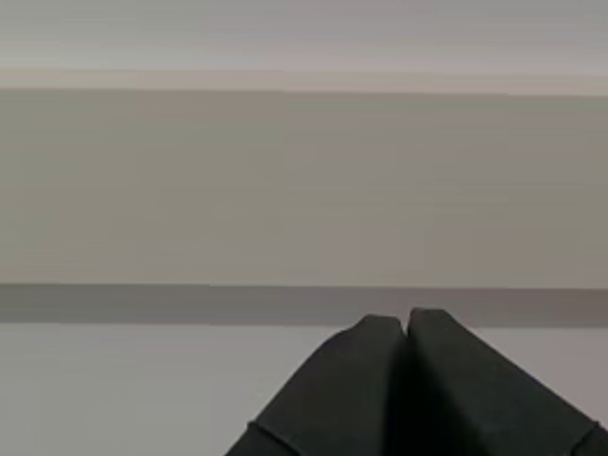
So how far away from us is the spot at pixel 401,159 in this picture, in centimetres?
37.6

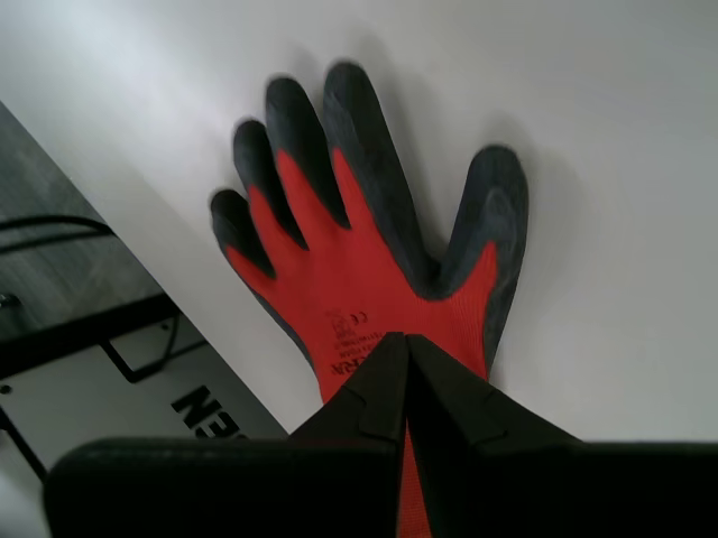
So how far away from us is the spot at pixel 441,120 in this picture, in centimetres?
20.4

